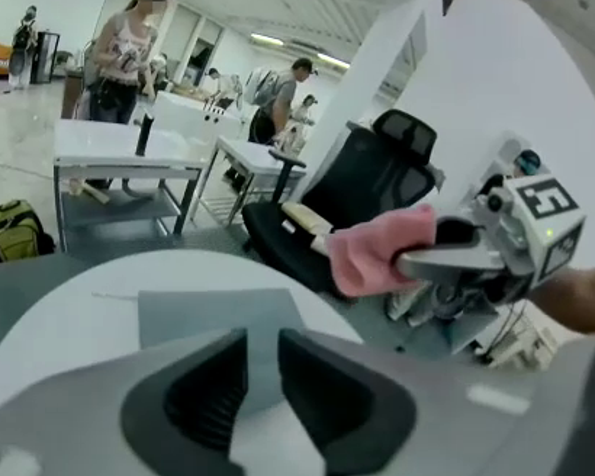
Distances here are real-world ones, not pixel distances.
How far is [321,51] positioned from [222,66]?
255.4 cm

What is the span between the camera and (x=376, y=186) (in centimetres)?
112.3

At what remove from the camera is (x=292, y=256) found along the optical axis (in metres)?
0.89

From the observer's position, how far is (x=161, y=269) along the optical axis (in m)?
0.26

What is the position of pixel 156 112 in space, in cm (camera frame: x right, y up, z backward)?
(-221.8, 202.0, -270.0)

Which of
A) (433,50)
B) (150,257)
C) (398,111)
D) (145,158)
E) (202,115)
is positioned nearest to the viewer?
(150,257)

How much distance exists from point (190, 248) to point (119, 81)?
1.12 metres

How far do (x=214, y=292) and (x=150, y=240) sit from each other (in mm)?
1138

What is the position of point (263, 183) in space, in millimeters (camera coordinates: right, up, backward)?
(-242, 397, -1541)

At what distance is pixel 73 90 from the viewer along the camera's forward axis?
52.72 inches

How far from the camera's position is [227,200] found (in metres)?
2.04

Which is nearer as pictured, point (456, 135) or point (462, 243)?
point (462, 243)

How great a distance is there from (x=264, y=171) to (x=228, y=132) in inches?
113.74

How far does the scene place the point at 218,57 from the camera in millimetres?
4226

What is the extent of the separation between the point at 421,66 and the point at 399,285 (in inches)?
118.19

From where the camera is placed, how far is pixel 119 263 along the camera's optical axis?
228 mm

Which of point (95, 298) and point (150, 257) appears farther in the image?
point (150, 257)

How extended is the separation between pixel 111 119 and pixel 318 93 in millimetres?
4605

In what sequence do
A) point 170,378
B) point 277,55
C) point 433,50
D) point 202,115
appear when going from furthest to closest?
point 277,55
point 202,115
point 433,50
point 170,378

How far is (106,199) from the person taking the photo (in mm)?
874

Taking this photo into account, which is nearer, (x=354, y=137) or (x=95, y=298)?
(x=95, y=298)

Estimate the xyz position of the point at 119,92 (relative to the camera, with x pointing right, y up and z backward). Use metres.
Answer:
(-1.032, 0.870, -0.866)

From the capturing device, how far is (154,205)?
1.08 meters
